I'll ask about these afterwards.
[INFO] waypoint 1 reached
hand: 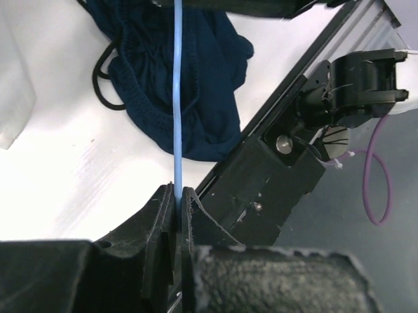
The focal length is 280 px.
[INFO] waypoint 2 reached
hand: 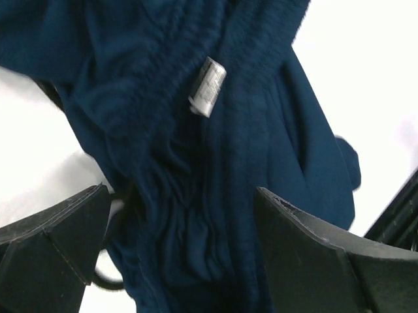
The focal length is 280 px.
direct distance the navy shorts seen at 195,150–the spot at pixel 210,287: 110 millimeters
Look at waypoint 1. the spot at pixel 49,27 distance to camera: 339 millimeters
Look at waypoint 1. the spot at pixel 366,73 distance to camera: 347 millimeters
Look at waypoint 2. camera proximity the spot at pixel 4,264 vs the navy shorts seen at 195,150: the spot at pixel 4,264
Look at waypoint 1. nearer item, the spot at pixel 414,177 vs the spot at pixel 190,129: the spot at pixel 190,129
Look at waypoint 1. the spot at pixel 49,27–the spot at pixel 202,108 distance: 216 millimeters
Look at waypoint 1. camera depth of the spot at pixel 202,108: 376 millimeters
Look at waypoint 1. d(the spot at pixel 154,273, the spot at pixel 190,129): 315 millimeters
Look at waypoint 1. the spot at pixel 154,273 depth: 63 millimeters
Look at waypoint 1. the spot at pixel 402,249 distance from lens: 545 millimeters
